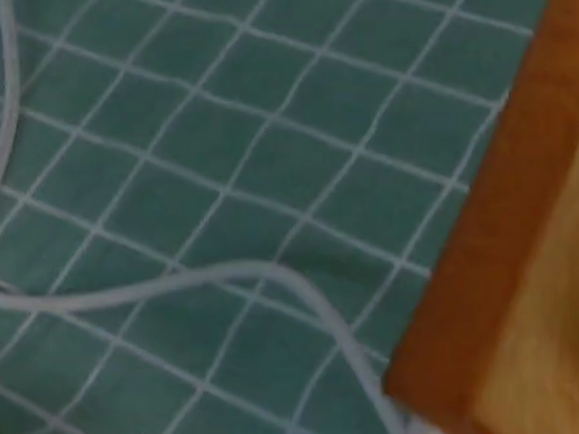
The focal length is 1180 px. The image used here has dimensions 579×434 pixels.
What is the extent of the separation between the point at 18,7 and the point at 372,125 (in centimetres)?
22.8

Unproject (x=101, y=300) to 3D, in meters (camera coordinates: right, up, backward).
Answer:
(-0.080, -0.036, -0.519)

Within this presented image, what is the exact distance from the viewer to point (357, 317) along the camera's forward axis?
18.16 inches

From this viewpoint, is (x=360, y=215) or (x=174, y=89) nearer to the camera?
(x=360, y=215)

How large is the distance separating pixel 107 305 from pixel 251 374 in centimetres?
8.5

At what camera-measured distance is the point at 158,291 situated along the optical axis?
50.6 centimetres

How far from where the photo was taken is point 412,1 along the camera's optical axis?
1.806 feet

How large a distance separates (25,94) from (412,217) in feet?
0.750

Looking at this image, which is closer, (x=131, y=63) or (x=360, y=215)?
(x=360, y=215)

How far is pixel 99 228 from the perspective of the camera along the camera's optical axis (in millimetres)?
549

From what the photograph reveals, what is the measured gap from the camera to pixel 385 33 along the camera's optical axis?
0.546m

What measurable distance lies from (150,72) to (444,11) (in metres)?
0.148

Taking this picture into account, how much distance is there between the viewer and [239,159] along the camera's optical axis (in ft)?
1.763

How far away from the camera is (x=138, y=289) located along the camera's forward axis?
51.2 centimetres

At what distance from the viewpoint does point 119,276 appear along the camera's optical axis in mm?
528

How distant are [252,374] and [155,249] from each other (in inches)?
3.46

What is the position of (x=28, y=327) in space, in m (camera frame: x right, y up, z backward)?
(-0.114, -0.049, -0.532)

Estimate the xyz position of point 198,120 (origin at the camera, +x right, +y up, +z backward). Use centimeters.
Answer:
(-4.1, 4.4, -56.0)

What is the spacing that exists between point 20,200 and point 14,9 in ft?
0.407

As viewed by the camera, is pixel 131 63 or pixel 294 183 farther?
pixel 131 63

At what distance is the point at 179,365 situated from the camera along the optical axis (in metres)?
0.487
